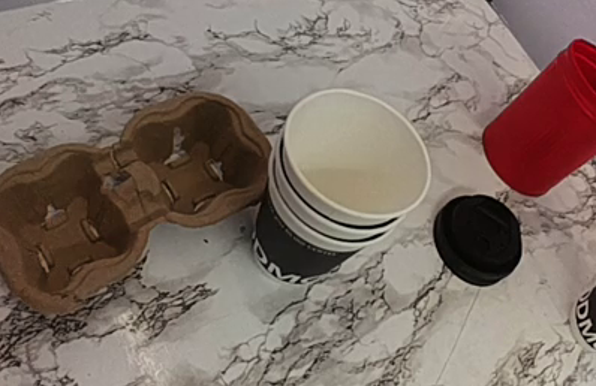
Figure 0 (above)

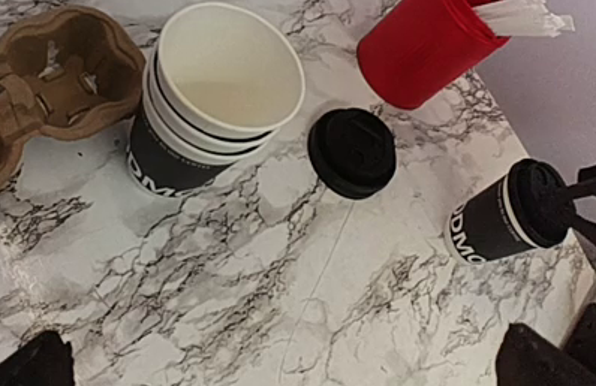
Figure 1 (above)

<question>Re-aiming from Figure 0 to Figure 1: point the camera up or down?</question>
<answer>down</answer>
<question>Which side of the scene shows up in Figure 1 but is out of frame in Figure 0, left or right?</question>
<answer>right</answer>
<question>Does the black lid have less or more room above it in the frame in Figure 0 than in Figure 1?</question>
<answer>more</answer>
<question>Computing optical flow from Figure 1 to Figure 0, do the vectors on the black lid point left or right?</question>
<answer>right</answer>
